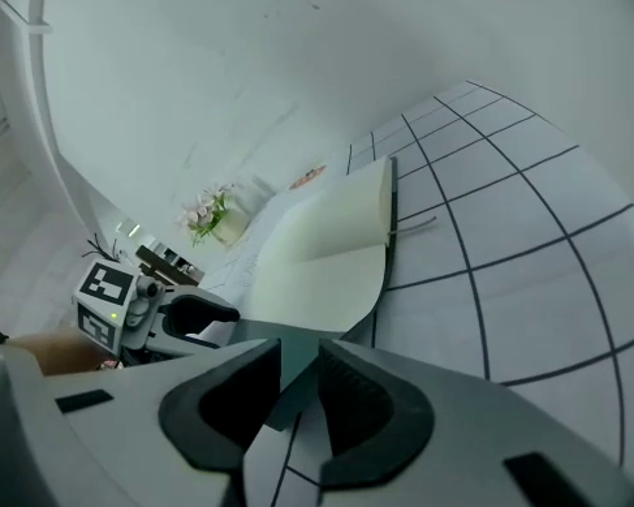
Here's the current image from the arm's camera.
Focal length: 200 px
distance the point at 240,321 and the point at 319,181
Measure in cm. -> 29.5 centimetres or so.
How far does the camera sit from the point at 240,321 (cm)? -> Its depth is about 25.8 centimetres.
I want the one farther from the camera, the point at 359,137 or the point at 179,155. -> the point at 179,155
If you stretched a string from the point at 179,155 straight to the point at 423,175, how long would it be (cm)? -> Looks like 72.7 centimetres.
